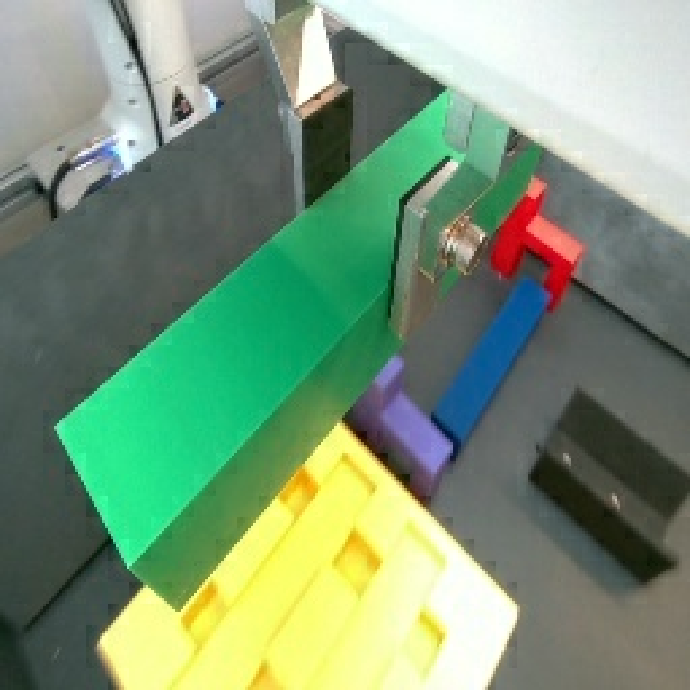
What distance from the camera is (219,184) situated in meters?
0.453

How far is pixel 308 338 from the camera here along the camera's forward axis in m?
0.138

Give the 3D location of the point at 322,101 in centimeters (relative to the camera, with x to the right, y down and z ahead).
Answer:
(-0.5, -6.6, 15.0)

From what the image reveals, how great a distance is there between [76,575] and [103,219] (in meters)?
0.250

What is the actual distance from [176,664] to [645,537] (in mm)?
391

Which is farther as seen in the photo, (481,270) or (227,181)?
(481,270)

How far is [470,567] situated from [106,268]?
0.380 metres

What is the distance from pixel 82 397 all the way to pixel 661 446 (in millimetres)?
589

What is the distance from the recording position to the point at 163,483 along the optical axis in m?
0.114

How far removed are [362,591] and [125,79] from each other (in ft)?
1.641

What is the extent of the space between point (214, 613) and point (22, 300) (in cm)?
25.8

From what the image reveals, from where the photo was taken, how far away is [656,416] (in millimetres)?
467

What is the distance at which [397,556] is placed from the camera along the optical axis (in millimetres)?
354

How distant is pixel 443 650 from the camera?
0.314 m

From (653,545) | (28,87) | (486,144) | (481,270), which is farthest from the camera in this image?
(28,87)

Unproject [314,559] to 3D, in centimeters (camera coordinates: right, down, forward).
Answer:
(-1.9, 13.4, 35.5)

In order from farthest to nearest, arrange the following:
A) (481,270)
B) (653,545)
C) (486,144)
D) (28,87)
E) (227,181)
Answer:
(28,87)
(481,270)
(227,181)
(653,545)
(486,144)

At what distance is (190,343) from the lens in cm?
13.5

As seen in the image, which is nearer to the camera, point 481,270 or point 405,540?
point 405,540

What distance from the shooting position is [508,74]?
0.063 meters

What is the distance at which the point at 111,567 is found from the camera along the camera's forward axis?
39.2 cm

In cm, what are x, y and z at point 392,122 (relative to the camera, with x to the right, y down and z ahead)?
(7.7, -23.5, 58.6)

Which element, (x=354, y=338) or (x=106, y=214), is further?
(x=106, y=214)
